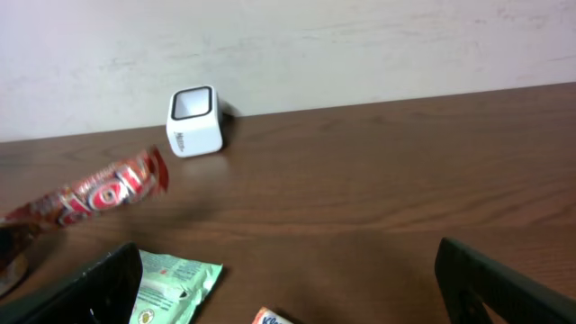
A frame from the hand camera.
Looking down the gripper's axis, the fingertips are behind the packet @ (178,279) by 12.1 centimetres.
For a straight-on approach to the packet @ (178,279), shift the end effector 9.7 centimetres to the left and 13.4 centimetres down.
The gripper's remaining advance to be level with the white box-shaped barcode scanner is 41.0 centimetres.
